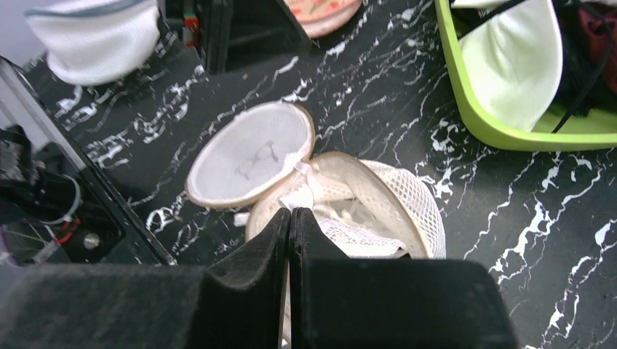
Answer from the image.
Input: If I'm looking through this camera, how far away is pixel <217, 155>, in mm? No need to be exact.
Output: From the lens, pixel <217, 155> is about 387 millimeters away.
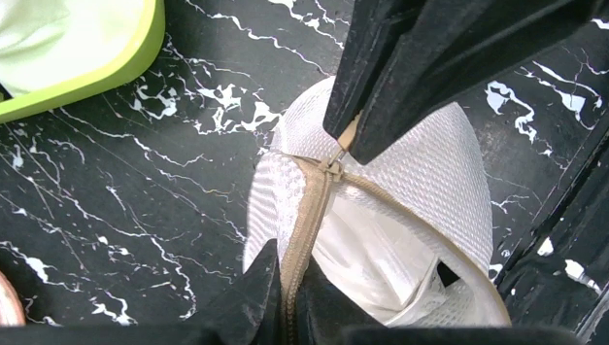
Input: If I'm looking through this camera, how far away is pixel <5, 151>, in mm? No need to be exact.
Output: From the lens, pixel <5, 151> is about 379 millimeters away.
